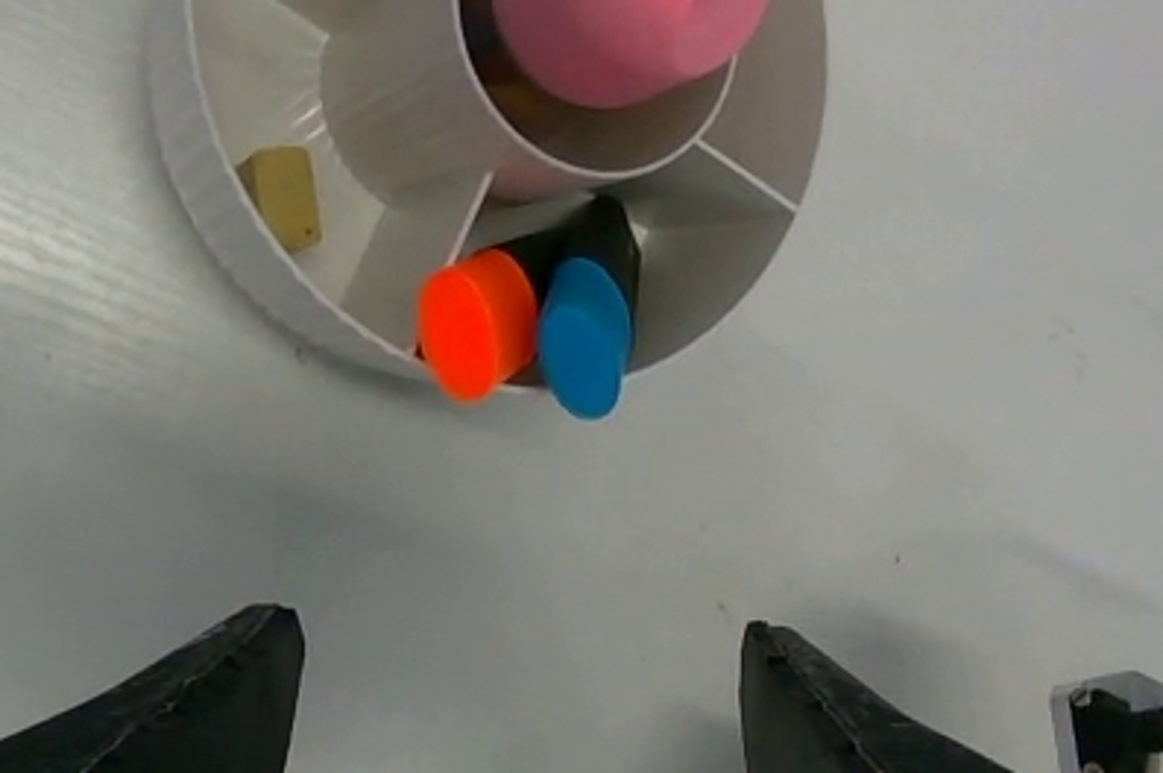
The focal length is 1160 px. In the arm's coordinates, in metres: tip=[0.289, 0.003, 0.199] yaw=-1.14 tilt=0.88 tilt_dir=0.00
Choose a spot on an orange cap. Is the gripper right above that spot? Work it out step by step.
Orange cap: pixel (478, 323)
Going straight down, the gripper lands at: (228, 504)
Error right in the image ≈ 0.026 m
Error up in the image ≈ 0.045 m
Image right, in the arm's axes = (cos(yaw), sin(yaw)) = (cos(-1.14), sin(-1.14)) = (0.418, -0.909)
Image up, in the arm's axes = (-sin(yaw), cos(yaw)) = (0.909, 0.418)
Move = error right * image right + error up * image up = 0.026 * (0.418, -0.909) + 0.045 * (0.909, 0.418) = (0.052, -0.005) m
Goal = tip + move = (0.289, 0.003) + (0.052, -0.005) = (0.341, -0.002) m
Length of the move = sqrt(0.052^2 + (-0.005)^2) = 0.052 m
Lined up (within 0.02 m)? 0.052 >= 0.02, so no
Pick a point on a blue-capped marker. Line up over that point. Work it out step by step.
Blue-capped marker: pixel (590, 323)
Going straight down, the gripper lands at: (228, 504)
Error right in the image ≈ 0.050 m
Error up in the image ≈ 0.045 m
Image right, in the arm's axes = (cos(yaw), sin(yaw)) = (cos(-1.14), sin(-1.14)) = (0.418, -0.909)
Image up, in the arm's axes = (-sin(yaw), cos(yaw)) = (0.909, 0.418)
Move = error right * image right + error up * image up = 0.050 * (0.418, -0.909) + 0.045 * (0.909, 0.418) = (0.062, -0.027) m
Goal = tip + move = (0.289, 0.003) + (0.062, -0.027) = (0.351, -0.024) m
Length of the move = sqrt(0.062^2 + (-0.027)^2) = 0.068 m
Already lined up (within 0.02 m)? 0.068 >= 0.02, so no
